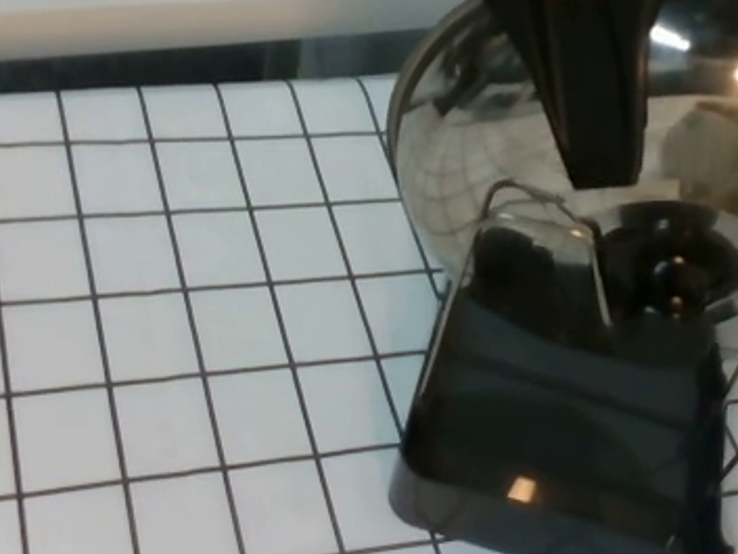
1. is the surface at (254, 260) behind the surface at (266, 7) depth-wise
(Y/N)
N
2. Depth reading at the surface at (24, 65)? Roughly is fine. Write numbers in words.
Seven hundred thirty-eight millimetres
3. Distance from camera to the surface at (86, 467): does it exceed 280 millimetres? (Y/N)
Y
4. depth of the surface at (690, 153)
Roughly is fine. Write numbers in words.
Four hundred twenty-six millimetres
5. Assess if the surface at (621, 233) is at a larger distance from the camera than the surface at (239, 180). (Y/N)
N
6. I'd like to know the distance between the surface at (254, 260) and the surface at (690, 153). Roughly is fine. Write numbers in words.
Two hundred fifty-six millimetres
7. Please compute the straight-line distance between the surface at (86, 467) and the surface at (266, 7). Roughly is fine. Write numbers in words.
Three hundred fifty millimetres
